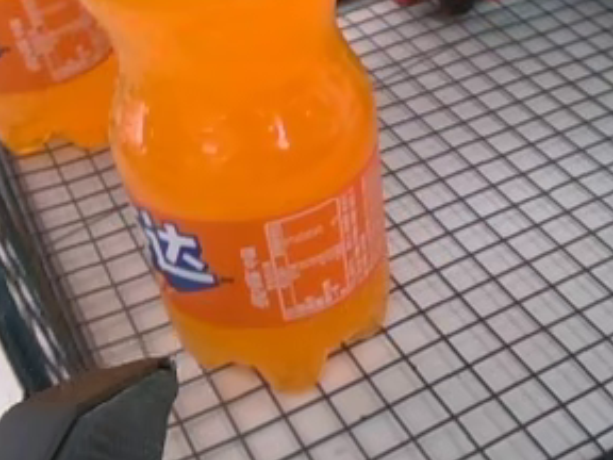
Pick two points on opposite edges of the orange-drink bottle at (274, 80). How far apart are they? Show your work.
Real span ~ 5.6 cm
Edge pixels: (113, 102), (364, 69)
Span in pixels = sqrt((364 - 113)**2 + (102 - 69)**2) = 253 px
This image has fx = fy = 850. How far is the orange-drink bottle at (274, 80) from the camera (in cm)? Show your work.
Distance = focal length * real span / span in pixels = 850 * 5.6 / 253 = 18.8 cm
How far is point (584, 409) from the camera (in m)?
0.221
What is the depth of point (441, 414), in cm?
22.4
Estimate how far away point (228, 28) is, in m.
0.160
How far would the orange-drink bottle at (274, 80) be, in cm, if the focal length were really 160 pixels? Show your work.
Distance = focal length * real span / span in pixels = 160 * 5.6 / 253 = 3.5 cm
